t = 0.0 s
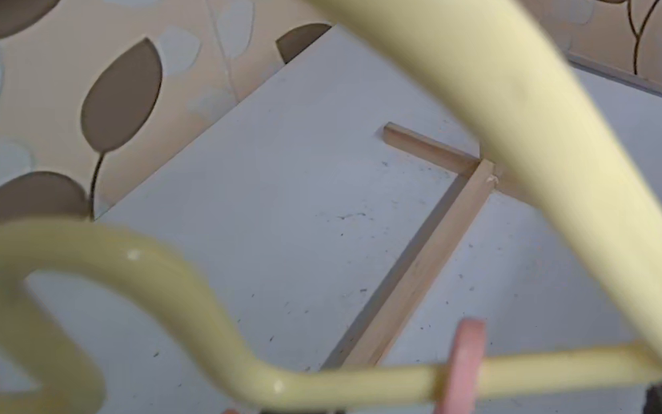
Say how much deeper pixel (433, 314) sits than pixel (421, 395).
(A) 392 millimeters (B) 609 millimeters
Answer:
A
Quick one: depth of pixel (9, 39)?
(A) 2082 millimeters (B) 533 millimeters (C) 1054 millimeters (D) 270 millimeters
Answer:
B
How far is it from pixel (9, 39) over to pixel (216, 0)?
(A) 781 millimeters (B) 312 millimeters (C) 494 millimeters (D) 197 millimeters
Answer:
D
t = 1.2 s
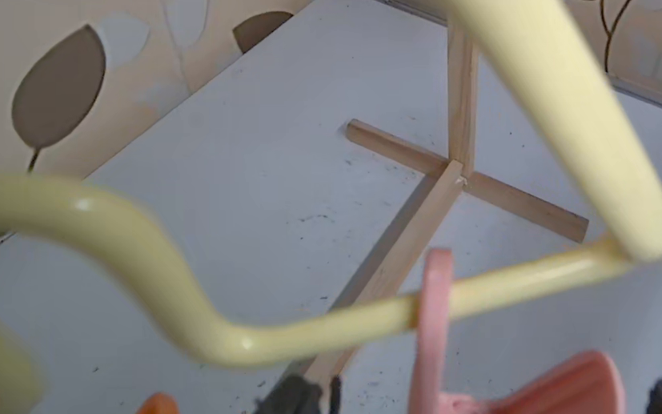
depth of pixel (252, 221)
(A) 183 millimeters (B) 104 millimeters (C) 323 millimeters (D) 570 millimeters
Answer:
D
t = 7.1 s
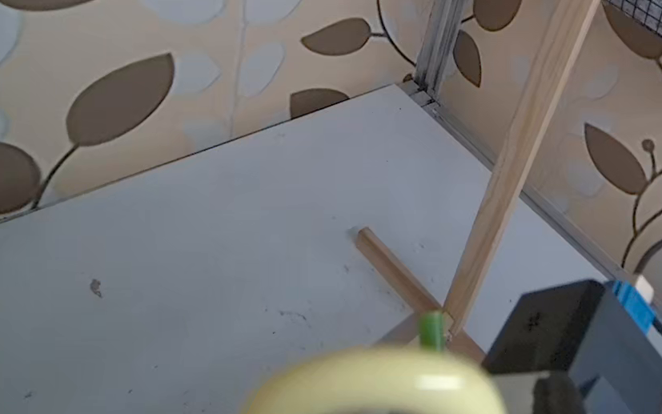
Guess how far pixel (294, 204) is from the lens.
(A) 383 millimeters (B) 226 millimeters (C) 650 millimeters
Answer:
C
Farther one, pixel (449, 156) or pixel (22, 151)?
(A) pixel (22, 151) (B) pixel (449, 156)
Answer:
B
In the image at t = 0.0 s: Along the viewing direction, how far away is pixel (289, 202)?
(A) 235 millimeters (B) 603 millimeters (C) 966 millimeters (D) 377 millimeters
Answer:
B
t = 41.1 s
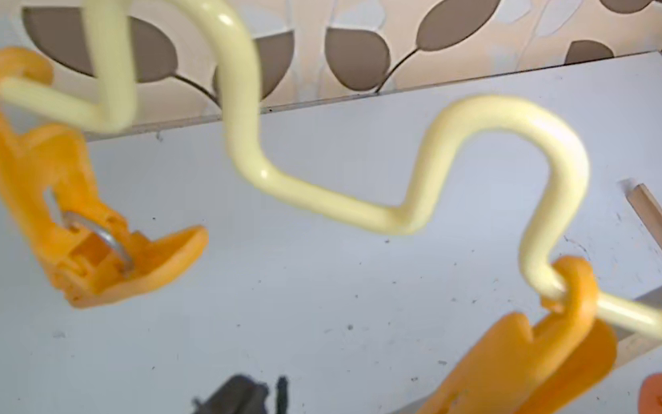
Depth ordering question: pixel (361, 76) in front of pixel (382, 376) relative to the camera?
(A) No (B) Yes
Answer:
A
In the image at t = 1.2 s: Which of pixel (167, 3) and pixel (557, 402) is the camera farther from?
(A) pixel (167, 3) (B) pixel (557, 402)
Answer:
A
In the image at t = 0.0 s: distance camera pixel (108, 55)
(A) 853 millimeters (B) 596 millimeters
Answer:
B
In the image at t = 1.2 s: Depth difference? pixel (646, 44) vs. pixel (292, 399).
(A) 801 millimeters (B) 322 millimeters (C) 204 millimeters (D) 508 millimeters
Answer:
D
